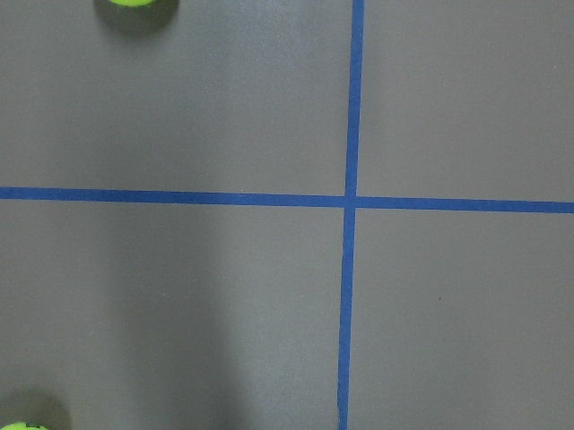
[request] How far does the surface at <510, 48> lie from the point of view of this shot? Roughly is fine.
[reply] roughly 36 centimetres
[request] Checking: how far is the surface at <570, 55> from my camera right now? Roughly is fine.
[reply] roughly 36 centimetres
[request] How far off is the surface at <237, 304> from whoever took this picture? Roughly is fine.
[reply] roughly 36 centimetres
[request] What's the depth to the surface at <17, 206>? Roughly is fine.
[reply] roughly 35 centimetres
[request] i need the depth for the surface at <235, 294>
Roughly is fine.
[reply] roughly 36 centimetres
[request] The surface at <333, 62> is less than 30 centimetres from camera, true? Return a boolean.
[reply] false
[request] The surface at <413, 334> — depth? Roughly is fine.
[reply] roughly 37 centimetres
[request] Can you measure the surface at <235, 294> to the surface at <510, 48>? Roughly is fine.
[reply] roughly 32 centimetres
